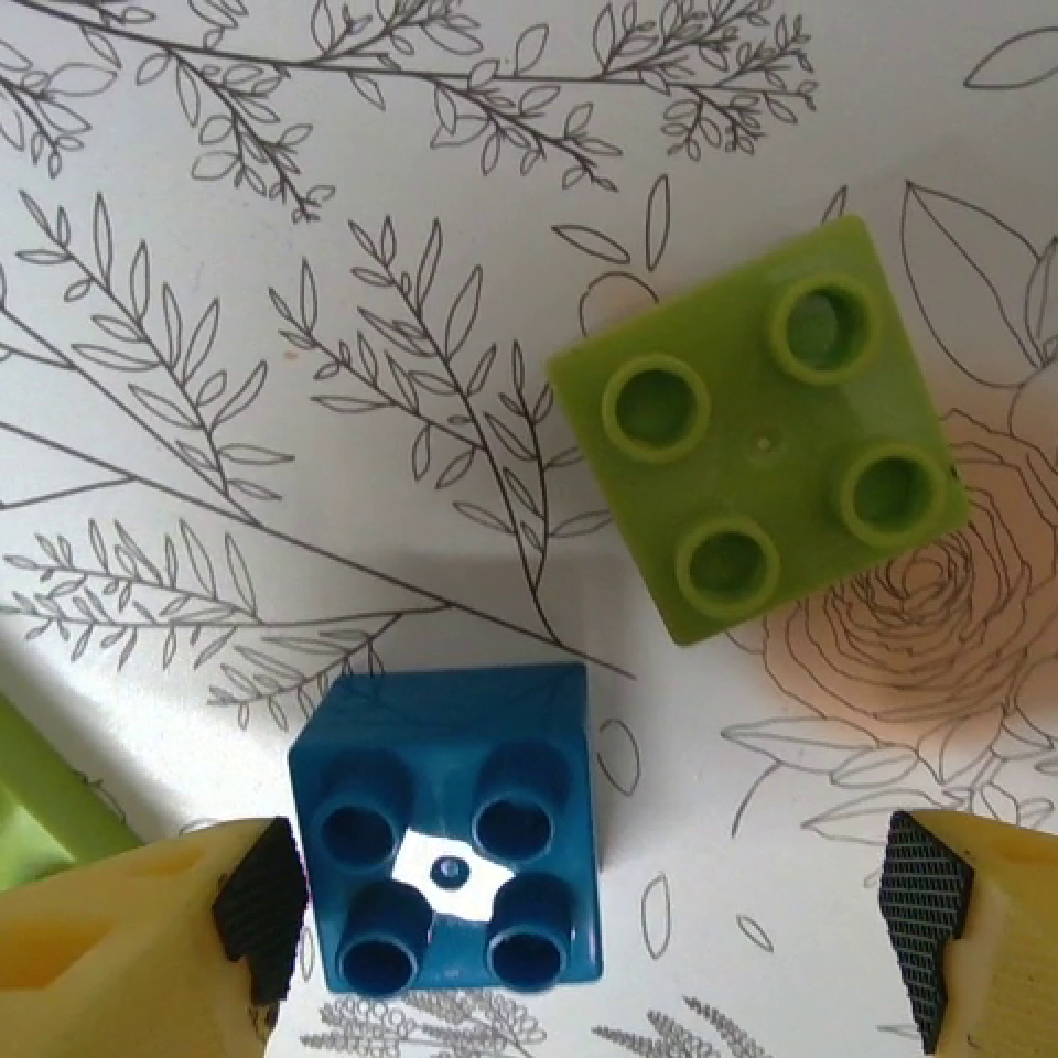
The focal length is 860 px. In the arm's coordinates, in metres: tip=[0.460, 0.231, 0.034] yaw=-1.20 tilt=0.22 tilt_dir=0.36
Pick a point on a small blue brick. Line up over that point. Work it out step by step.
Small blue brick: pixel (441, 783)
Going straight down, the gripper lands at: (594, 851)
Error right in the picture ≈ -0.016 m
Error up in the picture ≈ 0.008 m
Picture right, in the arm's axes = (cos(yaw), sin(yaw)) = (cos(-1.20), sin(-1.20)) = (0.362, -0.932)
Picture up, in the arm's axes = (-sin(yaw), cos(yaw)) = (0.932, 0.362)
Move = error right × picture right + error up × picture up = -0.016 × (0.362, -0.932) + 0.008 × (0.932, 0.362) = (0.002, 0.018) m
Goal = tip + move = (0.460, 0.231) + (0.002, 0.018) = (0.462, 0.249) m
Distance to move = √(0.002² + 0.018²) = 0.018 m
Lined up already (within 0.02 m)? 0.018 < 0.02, so yes
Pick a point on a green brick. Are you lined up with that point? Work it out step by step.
Green brick: pixel (757, 424)
Going straight down, the gripper lands at: (594, 851)
Error right in the picture ≈ 0.016 m
Error up in the picture ≈ 0.046 m
Picture right, in the arm's axes = (cos(yaw), sin(yaw)) = (cos(-1.20), sin(-1.20)) = (0.362, -0.932)
Picture up, in the arm's axes = (-sin(yaw), cos(yaw)) = (0.932, 0.362)
Move = error right × picture right + error up × picture up = 0.016 × (0.362, -0.932) + 0.046 × (0.932, 0.362) = (0.049, 0.002) m
Goal = tip + move = (0.460, 0.231) + (0.049, 0.002) = (0.509, 0.233) m
Distance to move = √(0.049² + 0.002²) = 0.049 m
Lined up (within 0.02 m)? 0.049 ≥ 0.02, so no
